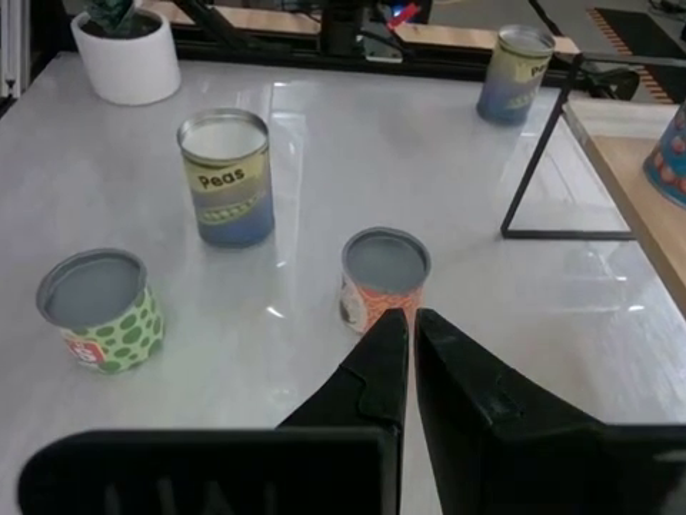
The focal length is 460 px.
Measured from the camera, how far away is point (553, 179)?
20.03 inches

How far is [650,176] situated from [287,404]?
27.3 cm

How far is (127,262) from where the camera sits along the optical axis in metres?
0.322

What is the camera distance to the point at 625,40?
2.798 m

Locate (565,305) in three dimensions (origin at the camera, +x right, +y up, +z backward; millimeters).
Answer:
(192, -41, -390)

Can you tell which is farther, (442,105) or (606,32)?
(606,32)

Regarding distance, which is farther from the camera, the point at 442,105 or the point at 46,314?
the point at 442,105

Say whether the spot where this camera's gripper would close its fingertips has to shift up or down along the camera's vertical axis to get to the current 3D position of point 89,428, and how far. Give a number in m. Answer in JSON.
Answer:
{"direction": "down", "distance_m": 0.089}

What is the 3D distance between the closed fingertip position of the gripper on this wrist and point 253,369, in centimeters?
24.9

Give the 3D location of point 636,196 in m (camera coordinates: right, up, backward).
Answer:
(0.173, 0.036, -0.262)

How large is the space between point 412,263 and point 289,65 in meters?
0.418

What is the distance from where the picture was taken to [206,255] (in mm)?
404

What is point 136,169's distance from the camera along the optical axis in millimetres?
473

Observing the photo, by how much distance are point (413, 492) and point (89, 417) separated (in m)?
0.212

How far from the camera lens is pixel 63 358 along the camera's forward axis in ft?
1.095

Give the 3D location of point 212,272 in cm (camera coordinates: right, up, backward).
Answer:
(-10.7, -1.2, -39.3)

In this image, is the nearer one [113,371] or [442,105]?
[113,371]

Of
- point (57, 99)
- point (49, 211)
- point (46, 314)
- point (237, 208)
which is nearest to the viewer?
point (46, 314)

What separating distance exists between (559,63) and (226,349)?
628 mm

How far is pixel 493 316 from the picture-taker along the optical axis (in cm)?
37.8

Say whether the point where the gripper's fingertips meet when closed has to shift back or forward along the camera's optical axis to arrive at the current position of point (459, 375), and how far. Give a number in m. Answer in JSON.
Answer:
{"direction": "back", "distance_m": 0.036}

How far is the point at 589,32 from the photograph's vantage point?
283.8cm

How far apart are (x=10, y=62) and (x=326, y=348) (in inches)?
19.89

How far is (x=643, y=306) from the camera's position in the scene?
1.293 feet

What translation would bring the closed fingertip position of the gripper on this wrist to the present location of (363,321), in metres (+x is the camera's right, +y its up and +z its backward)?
(-0.003, -0.028, -0.239)

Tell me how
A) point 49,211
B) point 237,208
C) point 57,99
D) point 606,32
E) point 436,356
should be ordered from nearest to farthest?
point 436,356
point 237,208
point 49,211
point 57,99
point 606,32

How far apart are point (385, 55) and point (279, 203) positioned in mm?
325
